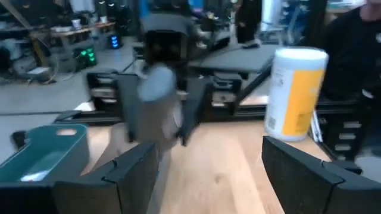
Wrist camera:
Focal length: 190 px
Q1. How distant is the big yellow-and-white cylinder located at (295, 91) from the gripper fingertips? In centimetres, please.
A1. about 38.5 cm

